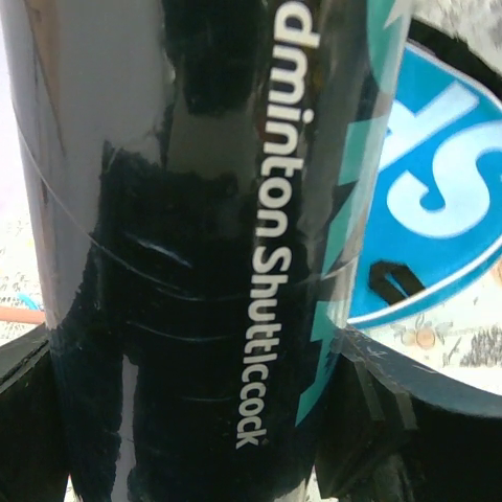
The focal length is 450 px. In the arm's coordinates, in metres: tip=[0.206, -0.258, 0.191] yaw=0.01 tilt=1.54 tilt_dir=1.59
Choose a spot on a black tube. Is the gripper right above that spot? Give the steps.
Black tube: at (190, 99)
Spot straight below the gripper: (338, 447)
Error right in the picture ≈ 0.046 m, ignoring height (the point only appears left of the landing spot because of the viewpoint)
Error up in the picture ≈ -0.028 m, ignoring height (the point only appears above the landing spot because of the viewpoint)
Picture right, in the arm's axes = (cos(yaw), sin(yaw)) = (cos(0.01), sin(0.01)) = (1.000, 0.010)
Picture up, in the arm's axes = (-sin(yaw), cos(yaw)) = (-0.010, 1.000)
Move = error right × picture right + error up × picture up = 0.046 × (1.000, 0.010) + (-0.028) × (-0.010, 1.000) = (0.046, -0.028) m
Target = tip + move = (0.206, -0.258) + (0.046, -0.028) = (0.252, -0.286) m
Length of the move = √(0.046² + (-0.028)²) = 0.054 m
Lined up (within 0.02 m)? 0.054 ≥ 0.02, so no
